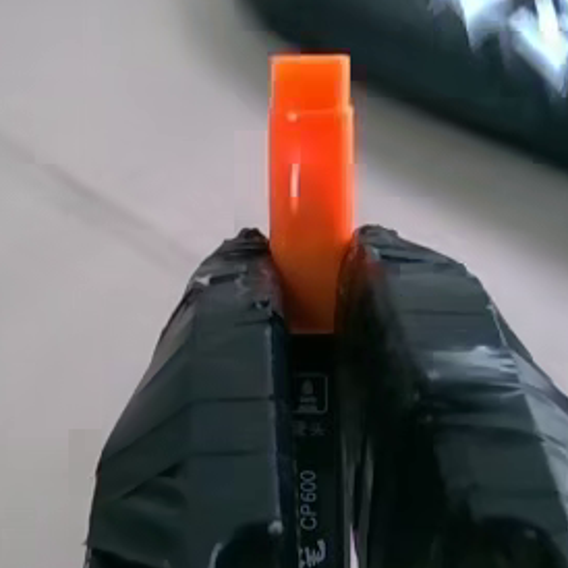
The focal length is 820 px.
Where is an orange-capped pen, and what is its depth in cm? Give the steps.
Position in the image: (309, 133)
Edges: (310, 57), (310, 332)
Apparent size = 332 - 57 = 275 px
True size ≈ 3.1 cm
Distance = focal length · true size / apparent size = 820 · 3.1 / 275 = 9.2 cm
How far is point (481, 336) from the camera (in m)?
0.068
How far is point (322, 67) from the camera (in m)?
0.093
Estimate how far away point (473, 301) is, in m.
0.073
